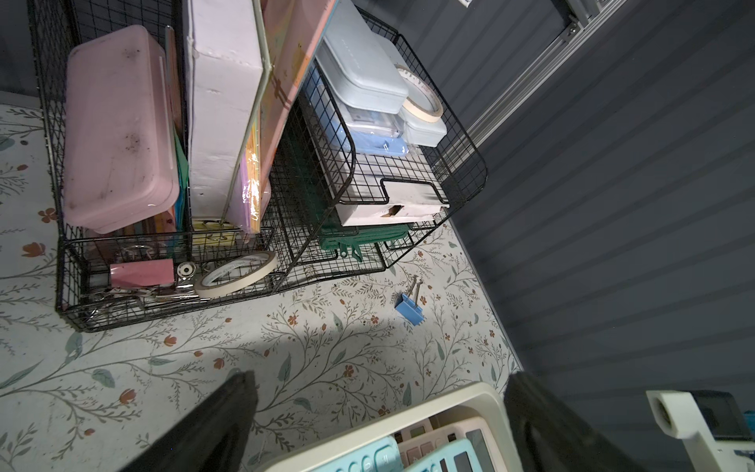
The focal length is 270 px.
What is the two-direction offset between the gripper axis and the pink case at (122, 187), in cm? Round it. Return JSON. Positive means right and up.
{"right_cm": -21, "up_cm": 2}
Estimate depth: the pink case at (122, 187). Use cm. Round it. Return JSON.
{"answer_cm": 22}
